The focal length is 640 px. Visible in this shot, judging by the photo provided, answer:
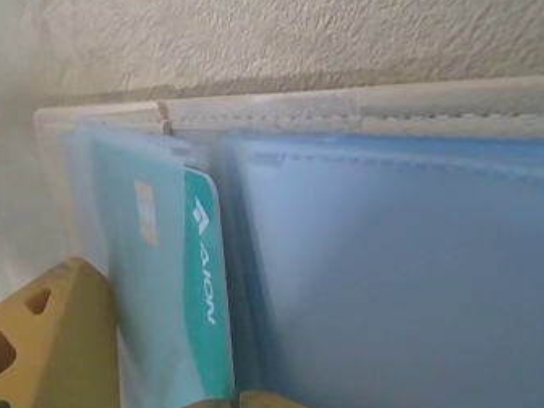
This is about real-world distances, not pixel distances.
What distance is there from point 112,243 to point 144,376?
0.029 meters

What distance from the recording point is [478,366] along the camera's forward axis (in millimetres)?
72

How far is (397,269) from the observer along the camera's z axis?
0.252ft

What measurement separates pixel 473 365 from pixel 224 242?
0.144 feet

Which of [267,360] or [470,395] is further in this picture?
[267,360]

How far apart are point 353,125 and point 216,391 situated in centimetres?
5.1

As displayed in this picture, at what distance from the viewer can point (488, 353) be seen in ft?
0.231

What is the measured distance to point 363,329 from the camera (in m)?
0.084

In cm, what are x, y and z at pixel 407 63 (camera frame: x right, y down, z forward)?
(1.5, -1.5, 7.0)

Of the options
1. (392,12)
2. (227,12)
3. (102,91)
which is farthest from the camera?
(102,91)

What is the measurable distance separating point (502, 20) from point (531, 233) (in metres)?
0.020

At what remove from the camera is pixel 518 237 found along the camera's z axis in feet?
0.208

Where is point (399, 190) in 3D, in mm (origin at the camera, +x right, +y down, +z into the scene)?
(14, -2, 73)

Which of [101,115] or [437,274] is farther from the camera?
[101,115]

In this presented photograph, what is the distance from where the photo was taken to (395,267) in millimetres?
77

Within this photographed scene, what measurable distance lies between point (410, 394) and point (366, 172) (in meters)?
0.029

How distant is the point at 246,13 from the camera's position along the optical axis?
0.087 meters

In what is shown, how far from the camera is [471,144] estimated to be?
0.215 ft

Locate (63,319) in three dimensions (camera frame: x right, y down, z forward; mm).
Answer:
(-39, 22, 119)

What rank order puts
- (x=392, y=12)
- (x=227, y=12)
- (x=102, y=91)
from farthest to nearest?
(x=102, y=91), (x=227, y=12), (x=392, y=12)

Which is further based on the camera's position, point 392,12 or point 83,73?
point 83,73

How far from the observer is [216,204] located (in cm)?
9.2

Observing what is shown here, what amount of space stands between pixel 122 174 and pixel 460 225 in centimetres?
7.0
